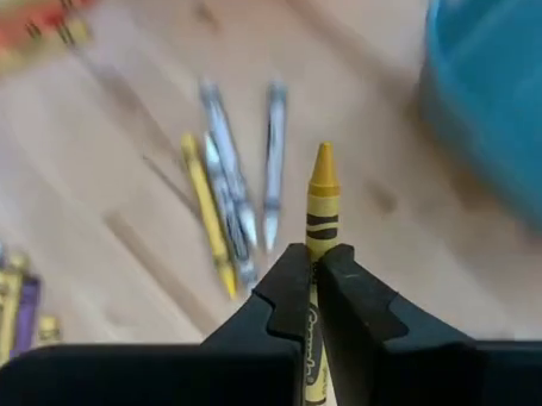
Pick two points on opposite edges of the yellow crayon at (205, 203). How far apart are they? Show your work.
Real span ≈ 9.5 cm
Opposite edges: (185, 134), (233, 297)
Span in the image = √((233 − 185)² + (297 − 134)²) = 170 px
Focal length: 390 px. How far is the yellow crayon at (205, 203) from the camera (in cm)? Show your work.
Distance = focal length × real span / span in the image = 390 × 9.5 / 170 = 21.8 cm
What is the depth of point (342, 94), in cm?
21.3
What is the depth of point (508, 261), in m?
0.203
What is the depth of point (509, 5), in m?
0.198
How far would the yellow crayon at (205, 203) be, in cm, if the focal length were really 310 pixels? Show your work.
Distance = focal length × real span / span in the image = 310 × 9.5 / 170 = 17.3 cm
